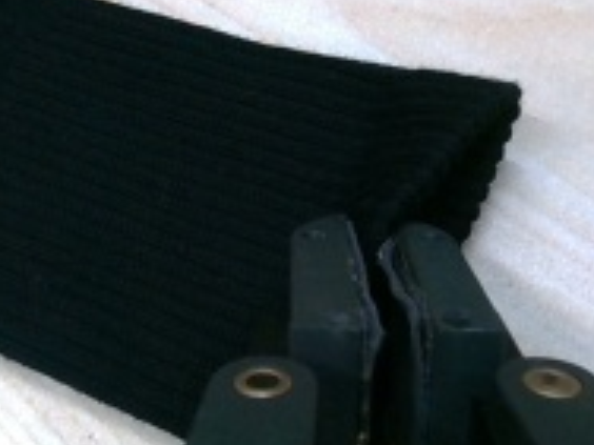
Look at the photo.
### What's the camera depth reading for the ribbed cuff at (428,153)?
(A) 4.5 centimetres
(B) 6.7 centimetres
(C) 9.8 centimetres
(C) 9.8 centimetres

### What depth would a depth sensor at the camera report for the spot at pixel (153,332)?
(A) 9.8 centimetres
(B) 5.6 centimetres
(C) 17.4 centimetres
(A) 9.8 centimetres

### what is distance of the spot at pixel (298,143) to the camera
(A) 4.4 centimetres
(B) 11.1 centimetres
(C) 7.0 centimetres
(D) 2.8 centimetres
(B) 11.1 centimetres

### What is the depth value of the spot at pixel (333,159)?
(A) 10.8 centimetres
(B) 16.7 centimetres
(A) 10.8 centimetres

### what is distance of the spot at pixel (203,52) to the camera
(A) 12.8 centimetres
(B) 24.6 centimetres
(A) 12.8 centimetres

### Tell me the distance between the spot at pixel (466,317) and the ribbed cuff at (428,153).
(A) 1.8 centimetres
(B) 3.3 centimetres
(B) 3.3 centimetres

